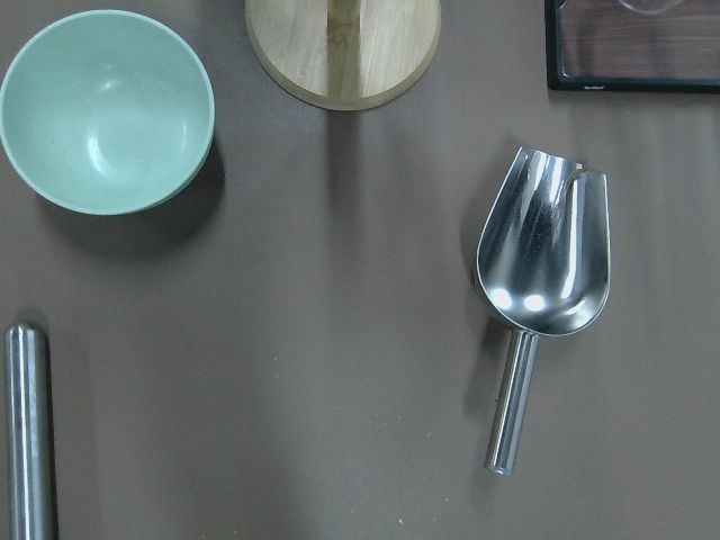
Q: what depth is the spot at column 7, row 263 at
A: 373 millimeters
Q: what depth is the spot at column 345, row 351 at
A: 386 millimeters
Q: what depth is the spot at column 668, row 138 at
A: 417 millimeters
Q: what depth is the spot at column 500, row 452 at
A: 334 millimeters
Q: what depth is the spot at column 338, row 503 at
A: 377 millimeters
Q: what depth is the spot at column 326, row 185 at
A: 394 millimeters
